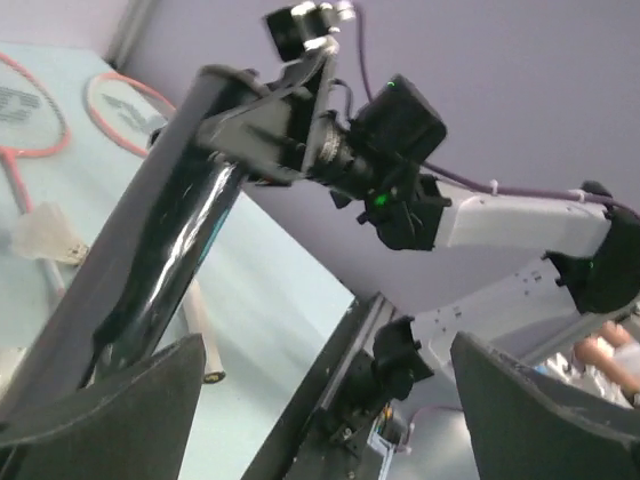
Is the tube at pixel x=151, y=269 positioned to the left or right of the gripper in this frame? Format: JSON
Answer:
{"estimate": "left"}
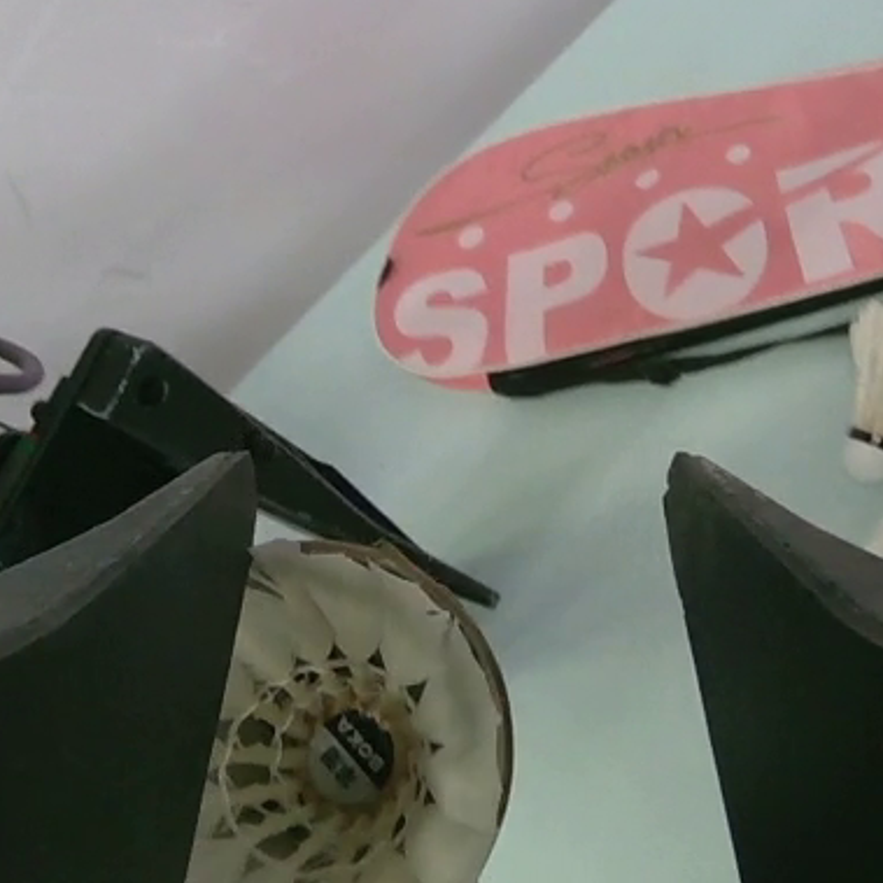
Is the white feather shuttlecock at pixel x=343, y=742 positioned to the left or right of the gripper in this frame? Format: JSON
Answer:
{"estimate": "left"}
